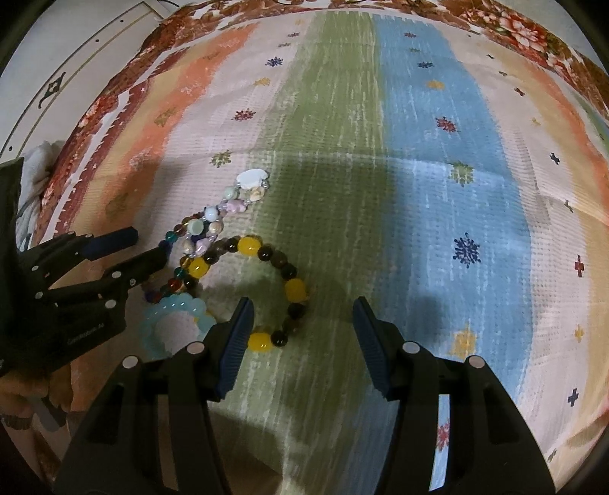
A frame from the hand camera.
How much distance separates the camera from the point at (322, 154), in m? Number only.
0.166
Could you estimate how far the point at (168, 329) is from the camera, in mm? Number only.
142
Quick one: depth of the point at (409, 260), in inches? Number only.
5.2
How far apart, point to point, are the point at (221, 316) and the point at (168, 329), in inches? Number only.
1.9
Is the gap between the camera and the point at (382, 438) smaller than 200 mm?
yes
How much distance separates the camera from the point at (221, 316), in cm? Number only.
14.0
